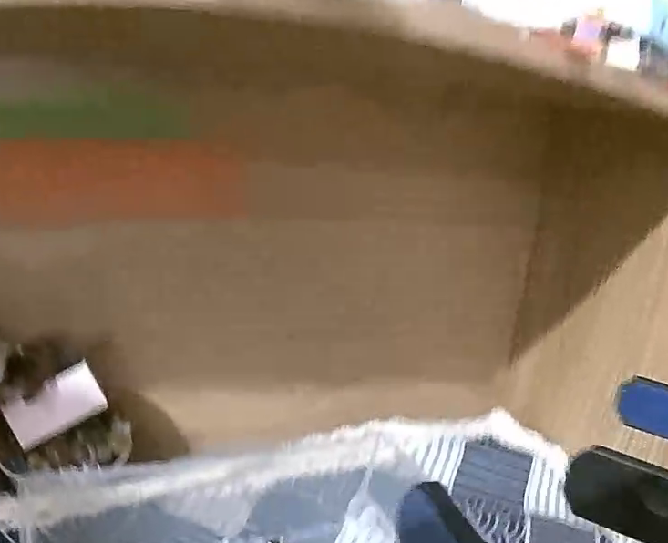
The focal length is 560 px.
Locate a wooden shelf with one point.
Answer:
(95, 18)

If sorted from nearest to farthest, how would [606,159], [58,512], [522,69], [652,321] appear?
[522,69], [58,512], [652,321], [606,159]

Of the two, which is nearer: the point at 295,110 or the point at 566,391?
the point at 295,110

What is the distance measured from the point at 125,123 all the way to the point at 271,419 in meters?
0.293

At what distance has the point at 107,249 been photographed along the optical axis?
0.401 m

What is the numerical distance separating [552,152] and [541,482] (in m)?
0.317

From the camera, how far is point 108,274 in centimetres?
40.7

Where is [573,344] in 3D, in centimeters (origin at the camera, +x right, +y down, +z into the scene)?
(24.1, 6.4, 51.7)

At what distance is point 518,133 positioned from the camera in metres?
0.528

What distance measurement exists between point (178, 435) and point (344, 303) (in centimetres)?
19.0

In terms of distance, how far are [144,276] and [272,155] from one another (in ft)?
0.458

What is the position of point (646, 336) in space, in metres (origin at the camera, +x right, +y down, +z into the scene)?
(0.280, 0.046, 0.436)

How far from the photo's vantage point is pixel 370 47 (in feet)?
0.933

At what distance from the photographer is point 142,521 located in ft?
1.169

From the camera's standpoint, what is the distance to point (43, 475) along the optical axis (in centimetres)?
28.2

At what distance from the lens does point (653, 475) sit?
123mm

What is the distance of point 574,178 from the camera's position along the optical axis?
0.516 m
